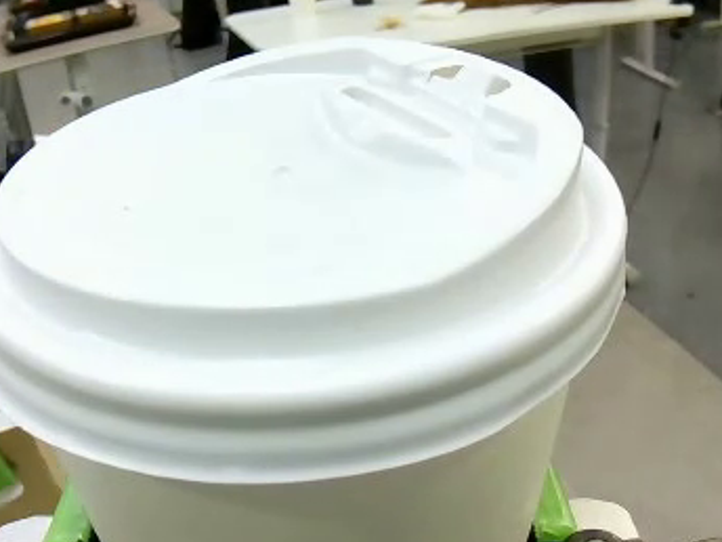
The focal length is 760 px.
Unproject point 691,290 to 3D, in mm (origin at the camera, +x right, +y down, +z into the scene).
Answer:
(1090, 70, 2363)

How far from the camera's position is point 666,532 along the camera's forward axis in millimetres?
1554

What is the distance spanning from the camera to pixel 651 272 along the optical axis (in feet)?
8.14

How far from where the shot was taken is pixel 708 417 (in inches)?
72.82

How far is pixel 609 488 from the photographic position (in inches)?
66.52

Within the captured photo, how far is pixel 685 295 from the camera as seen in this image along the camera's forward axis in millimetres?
2351

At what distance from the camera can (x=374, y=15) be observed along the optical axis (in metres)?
1.90

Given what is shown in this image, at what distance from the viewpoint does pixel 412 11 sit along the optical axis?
1.91m

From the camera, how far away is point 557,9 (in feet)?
6.17

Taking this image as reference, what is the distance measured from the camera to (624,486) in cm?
168.8

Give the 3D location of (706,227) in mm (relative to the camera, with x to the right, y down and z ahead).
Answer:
(1311, -153, 2698)
